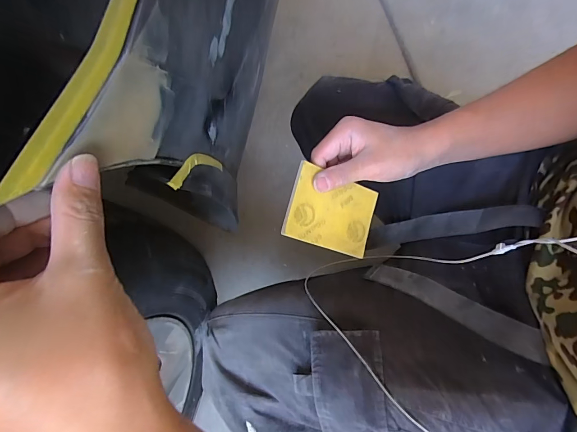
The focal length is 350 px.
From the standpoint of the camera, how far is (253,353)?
40.3 centimetres

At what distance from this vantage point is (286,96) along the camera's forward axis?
0.96m

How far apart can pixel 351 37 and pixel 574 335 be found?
98.4 centimetres

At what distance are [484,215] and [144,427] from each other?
40.1 cm

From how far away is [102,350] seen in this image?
0.450ft

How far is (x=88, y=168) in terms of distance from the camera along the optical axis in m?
0.17

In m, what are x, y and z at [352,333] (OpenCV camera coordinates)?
(0.067, 0.123, 0.370)

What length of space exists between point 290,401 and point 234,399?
0.07m

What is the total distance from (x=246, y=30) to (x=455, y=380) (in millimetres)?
433

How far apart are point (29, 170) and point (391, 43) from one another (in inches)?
41.96

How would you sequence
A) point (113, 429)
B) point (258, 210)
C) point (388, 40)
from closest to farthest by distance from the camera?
point (113, 429)
point (258, 210)
point (388, 40)

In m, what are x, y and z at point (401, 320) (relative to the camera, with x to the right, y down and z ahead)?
(0.124, 0.115, 0.387)

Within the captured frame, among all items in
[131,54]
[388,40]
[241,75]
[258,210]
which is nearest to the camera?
[131,54]

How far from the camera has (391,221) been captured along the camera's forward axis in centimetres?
52.3

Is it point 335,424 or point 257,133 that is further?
point 257,133

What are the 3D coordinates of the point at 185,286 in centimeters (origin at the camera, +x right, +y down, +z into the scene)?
(-11.3, 7.7, 38.5)

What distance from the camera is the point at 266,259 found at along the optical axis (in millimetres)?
747

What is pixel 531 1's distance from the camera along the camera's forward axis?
1088 mm

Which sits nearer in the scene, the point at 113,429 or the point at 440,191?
the point at 113,429

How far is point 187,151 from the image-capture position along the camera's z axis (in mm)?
305

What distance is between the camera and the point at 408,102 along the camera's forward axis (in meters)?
0.51

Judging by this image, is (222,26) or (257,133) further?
(257,133)

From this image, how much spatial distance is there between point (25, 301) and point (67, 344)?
0.078 ft
